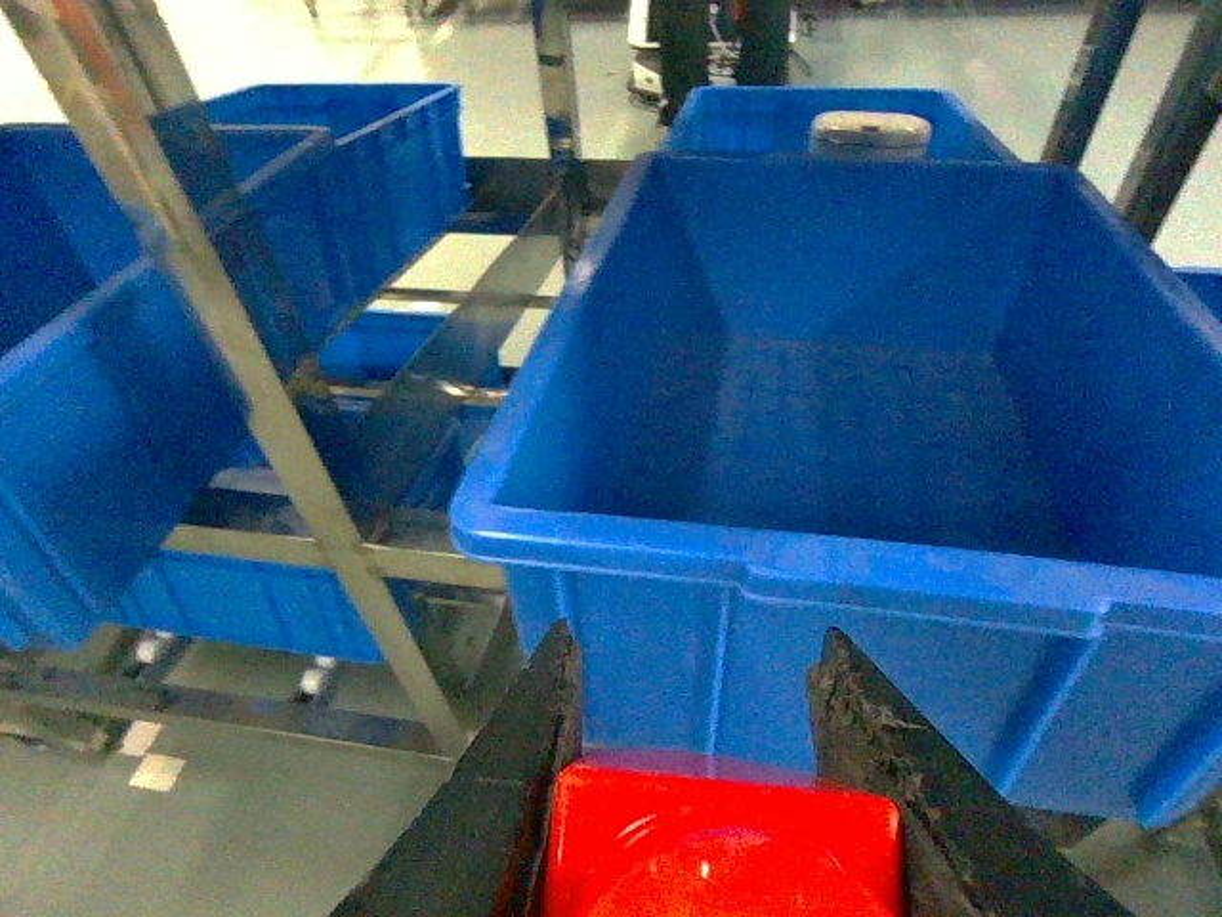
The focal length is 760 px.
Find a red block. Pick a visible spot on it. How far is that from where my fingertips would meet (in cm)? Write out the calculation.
Where the fingertips would meet: pixel (690, 645), depth: about 10.1 cm
Red block: pixel (659, 831), depth: about 6.6 cm
Ahead = object depth - fingertip depth = 6.6 - 10.1 = -3.5 cm
Right of the fingertips: about -0.6 cm
Down from the fingertips: about 0.8 cm
Straight-line distance = sqrt(ahead^2 + right^2 + down^2) = sqrt((-3.5)^2 + (-0.6)^2 + 0.8^2) = 3.6 cm
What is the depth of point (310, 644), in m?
0.920
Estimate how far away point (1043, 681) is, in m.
0.294
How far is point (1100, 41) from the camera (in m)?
0.835
